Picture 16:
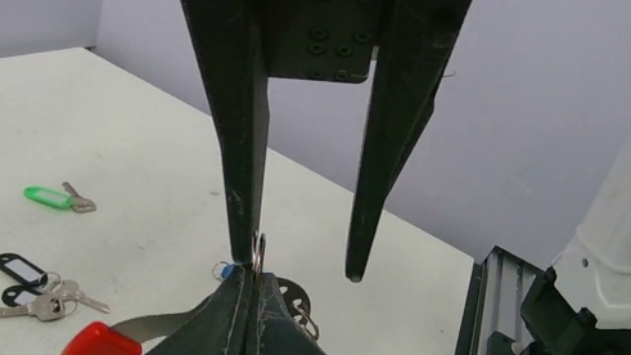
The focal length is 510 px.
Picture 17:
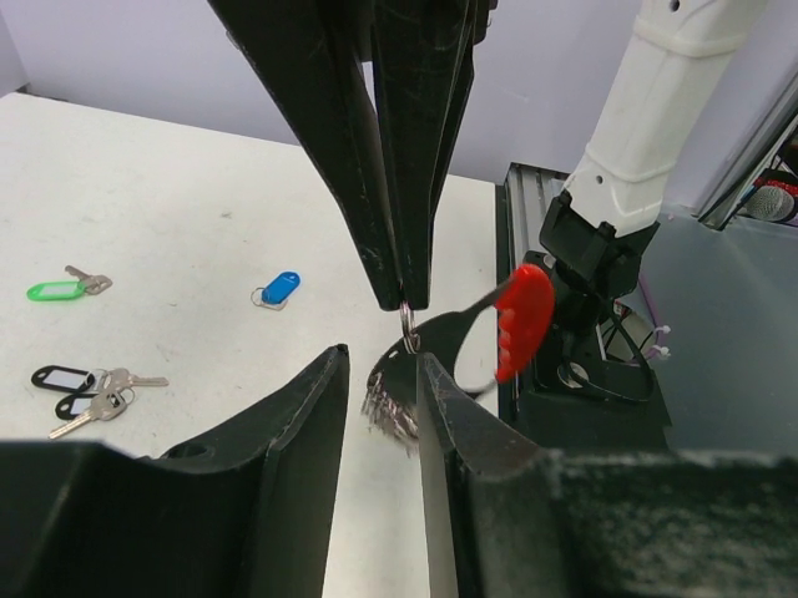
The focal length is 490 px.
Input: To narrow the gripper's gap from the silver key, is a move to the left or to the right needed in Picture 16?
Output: left
